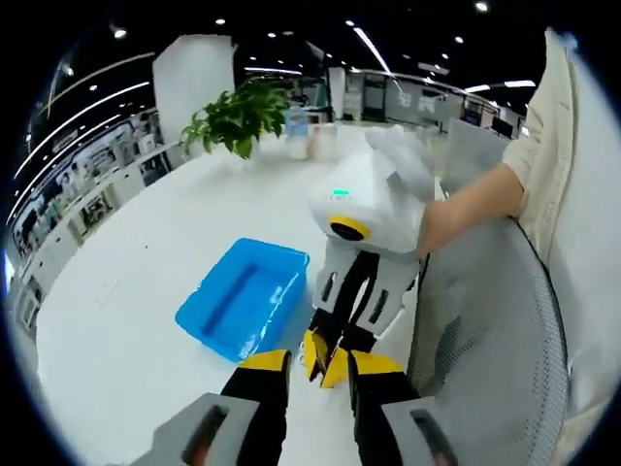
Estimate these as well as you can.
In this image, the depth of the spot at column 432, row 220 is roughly 15.4 cm.
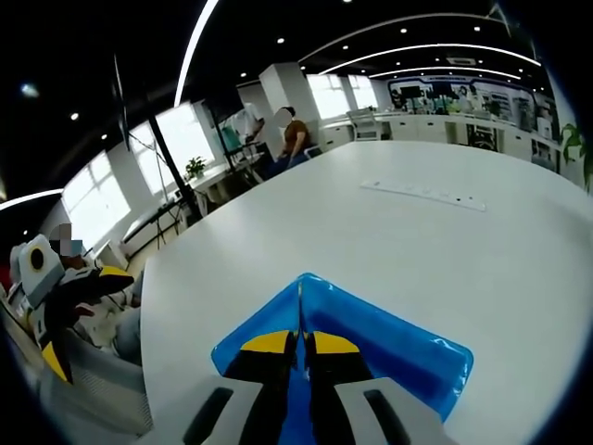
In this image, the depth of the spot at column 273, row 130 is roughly 400.8 cm.
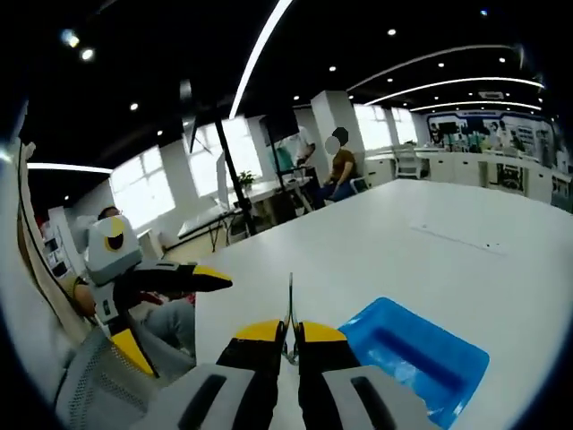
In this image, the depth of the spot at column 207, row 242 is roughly 329.1 cm.
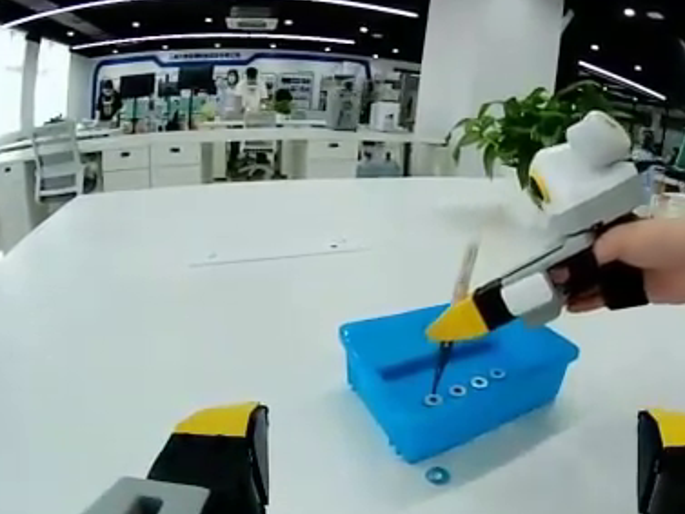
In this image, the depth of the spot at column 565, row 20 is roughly 272.6 cm.
